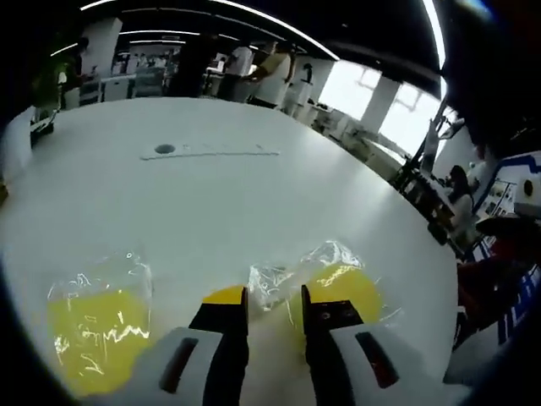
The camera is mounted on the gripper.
Input: which one closer to camera, the point at column 161, row 222 or the white counter at column 211, row 194? Answer in JSON.
Output: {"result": "point at column 161, row 222"}
Input: Quick one: depth of the point at column 148, row 308, in centimetres? Answer in JSON.
Output: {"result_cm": 9.5}
Input: How far off is the point at column 274, row 160 from whoever took this picture, in centimetres? Answer in JSON.
Output: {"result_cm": 37.1}
Input: Straight-line distance, the point at column 274, row 160 to the white counter at column 211, row 194, in centimetres? Answer in JSON.
Output: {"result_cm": 18.6}
Input: Estimate how far from the lens the point at column 304, row 199 is. Report lengths in centimetres. Answer in JSON.
Output: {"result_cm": 28.9}
Input: Estimate, in the real 3D scene, the distance from the point at column 161, row 222 to the point at column 304, row 199. Report lengths in centimetres. Answer in JSON.
Output: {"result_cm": 21.3}
